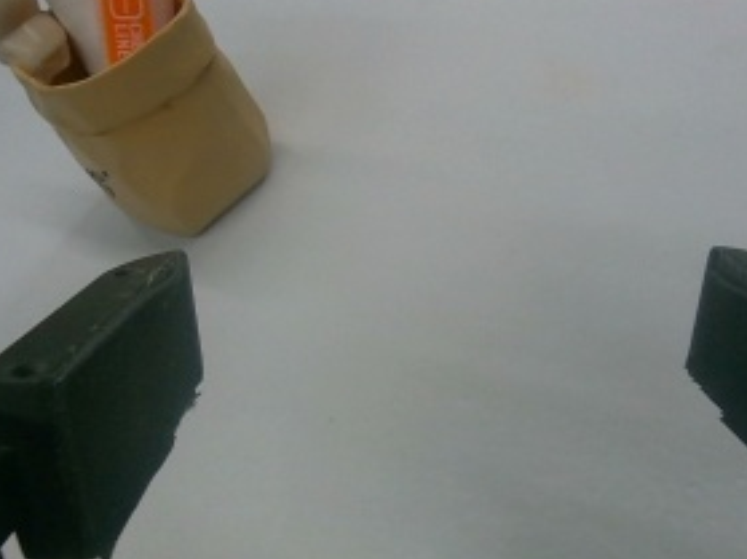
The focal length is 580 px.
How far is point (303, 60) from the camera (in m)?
0.308
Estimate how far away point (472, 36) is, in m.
0.285
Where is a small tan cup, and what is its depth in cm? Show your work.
Location: (156, 124)
Edge pixels: (83, 166), (234, 74)
Apparent size = √((234 - 83)² + (166 - 74)²) = 177 px
True size ≈ 6.6 cm
Distance = focal length · true size / apparent size = 580 · 6.6 / 177 = 21.6 cm
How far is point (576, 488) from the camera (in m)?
0.151
